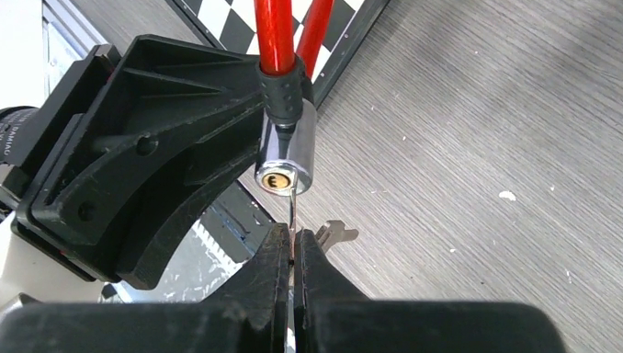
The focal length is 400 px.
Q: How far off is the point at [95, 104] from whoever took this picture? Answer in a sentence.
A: From where the picture was taken, the point at [95, 104] is about 159 millimeters away.
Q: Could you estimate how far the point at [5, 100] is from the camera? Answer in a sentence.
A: The distance from the camera to the point at [5, 100] is 675 millimeters.
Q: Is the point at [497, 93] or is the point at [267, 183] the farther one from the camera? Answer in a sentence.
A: Between the point at [497, 93] and the point at [267, 183], the one lying at greater depth is the point at [497, 93].
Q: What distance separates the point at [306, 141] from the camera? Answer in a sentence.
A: Judging by eye, the point at [306, 141] is 168 millimeters from the camera.
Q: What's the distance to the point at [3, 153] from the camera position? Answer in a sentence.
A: The point at [3, 153] has a depth from the camera of 167 millimeters.
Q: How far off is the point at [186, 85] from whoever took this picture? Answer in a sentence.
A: Judging by eye, the point at [186, 85] is 176 millimeters from the camera.
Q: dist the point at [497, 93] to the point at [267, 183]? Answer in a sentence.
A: In the real scene, the point at [497, 93] and the point at [267, 183] are separated by 174 millimeters, point to point.
